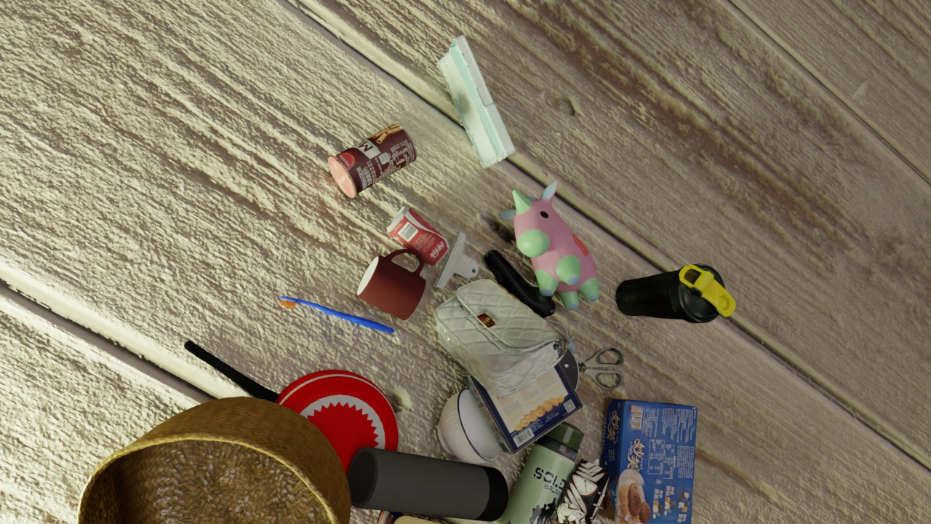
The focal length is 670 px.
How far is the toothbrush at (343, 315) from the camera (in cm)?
102.7
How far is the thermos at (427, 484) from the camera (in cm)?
99.1
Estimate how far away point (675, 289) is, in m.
1.076
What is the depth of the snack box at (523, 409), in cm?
106.1
